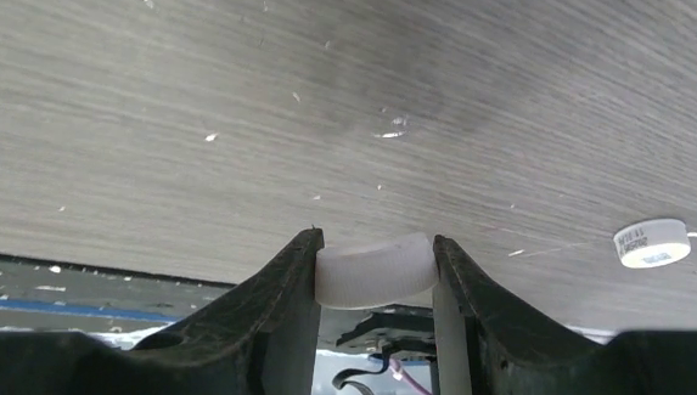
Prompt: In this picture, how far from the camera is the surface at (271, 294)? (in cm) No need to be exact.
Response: Maybe 10 cm.

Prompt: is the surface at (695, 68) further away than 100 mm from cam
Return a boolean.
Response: true

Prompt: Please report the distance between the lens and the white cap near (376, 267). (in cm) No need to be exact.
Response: Approximately 13 cm.

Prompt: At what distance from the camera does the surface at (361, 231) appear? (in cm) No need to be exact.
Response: Approximately 22 cm.

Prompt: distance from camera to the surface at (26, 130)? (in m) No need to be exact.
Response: About 0.15 m from the camera.

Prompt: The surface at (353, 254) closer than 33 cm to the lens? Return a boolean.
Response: true

